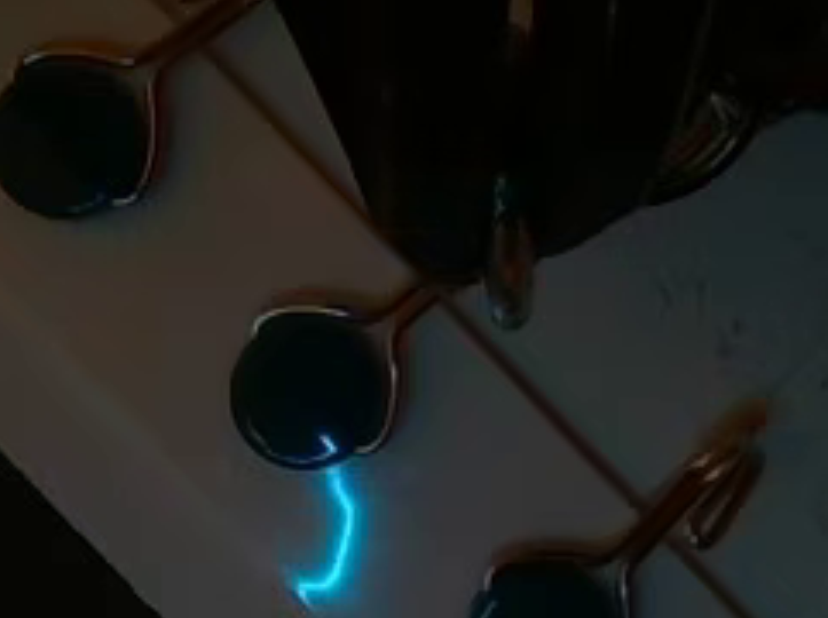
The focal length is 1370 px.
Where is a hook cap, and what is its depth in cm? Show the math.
Location: (307, 386)
Edge pixels: (231, 389), (389, 389)
Span in pixels = 389 - 231 = 158 px
Physical span ≈ 2.0 cm
Distance from the camera = focal length · physical span / span in pixels = 1370 · 2.0 / 158 = 17.3 cm
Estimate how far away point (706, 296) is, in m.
0.169
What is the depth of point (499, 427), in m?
0.175
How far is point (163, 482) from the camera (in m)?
0.184
